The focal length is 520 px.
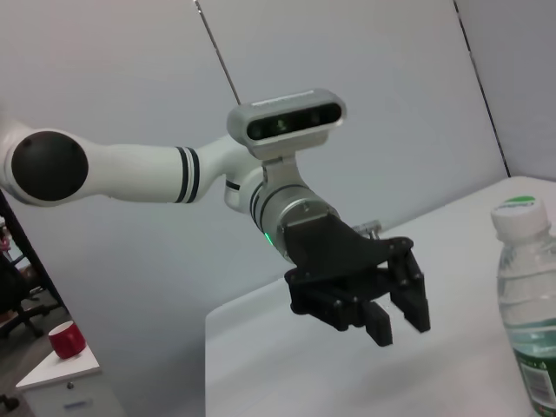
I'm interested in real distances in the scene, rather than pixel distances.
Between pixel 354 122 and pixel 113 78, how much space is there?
39.5 centimetres

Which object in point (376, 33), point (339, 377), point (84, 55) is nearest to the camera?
point (339, 377)

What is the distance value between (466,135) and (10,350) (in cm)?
287.9

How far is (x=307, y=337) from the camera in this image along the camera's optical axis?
67.4cm

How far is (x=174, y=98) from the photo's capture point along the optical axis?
2.738 feet

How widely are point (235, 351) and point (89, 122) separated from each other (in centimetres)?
41.5

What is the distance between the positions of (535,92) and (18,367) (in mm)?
2677

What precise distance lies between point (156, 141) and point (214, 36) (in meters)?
0.187

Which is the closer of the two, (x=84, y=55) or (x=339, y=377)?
(x=339, y=377)

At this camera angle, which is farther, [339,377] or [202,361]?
[202,361]

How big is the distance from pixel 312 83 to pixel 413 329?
0.454 m

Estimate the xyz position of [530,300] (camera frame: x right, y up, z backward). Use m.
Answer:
(0.157, -0.057, -0.338)

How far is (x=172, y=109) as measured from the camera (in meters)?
0.838

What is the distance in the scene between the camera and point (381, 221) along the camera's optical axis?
0.943m

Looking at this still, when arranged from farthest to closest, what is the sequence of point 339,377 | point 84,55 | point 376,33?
point 376,33
point 84,55
point 339,377

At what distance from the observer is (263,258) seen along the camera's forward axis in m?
0.907

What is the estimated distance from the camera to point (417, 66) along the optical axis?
0.906 meters

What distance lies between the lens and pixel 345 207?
0.925m

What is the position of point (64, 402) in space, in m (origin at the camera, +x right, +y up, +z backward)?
(-0.632, -0.556, -1.532)

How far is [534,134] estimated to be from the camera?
0.847m

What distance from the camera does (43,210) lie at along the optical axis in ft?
2.700

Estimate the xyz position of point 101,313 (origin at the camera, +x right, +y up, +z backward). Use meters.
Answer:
(-0.299, -0.169, -0.869)

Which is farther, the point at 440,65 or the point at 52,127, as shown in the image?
the point at 440,65
